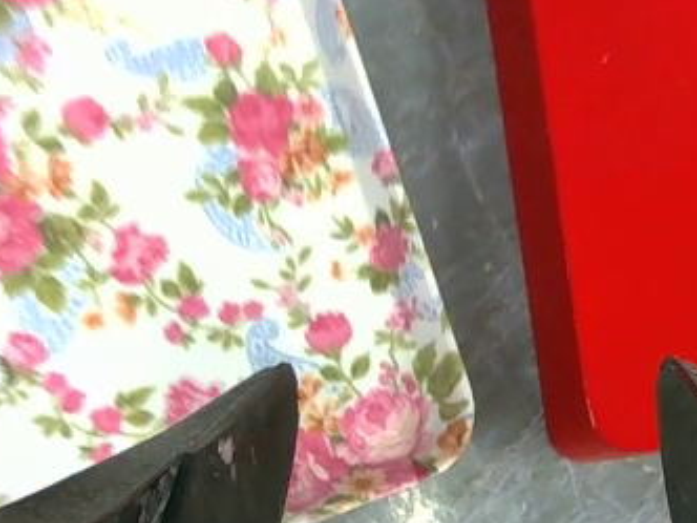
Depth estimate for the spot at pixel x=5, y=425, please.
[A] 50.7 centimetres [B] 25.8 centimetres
B
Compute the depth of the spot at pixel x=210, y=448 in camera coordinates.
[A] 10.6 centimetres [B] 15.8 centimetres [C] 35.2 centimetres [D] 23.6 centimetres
A
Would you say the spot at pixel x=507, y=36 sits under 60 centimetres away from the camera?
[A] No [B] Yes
B
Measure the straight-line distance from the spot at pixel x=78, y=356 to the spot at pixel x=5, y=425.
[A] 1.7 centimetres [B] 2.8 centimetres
B
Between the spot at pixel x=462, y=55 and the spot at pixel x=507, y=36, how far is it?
2.2 centimetres
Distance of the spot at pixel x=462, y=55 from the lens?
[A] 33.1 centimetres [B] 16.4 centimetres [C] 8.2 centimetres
A
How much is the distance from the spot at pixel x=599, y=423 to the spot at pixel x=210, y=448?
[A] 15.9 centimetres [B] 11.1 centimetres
A
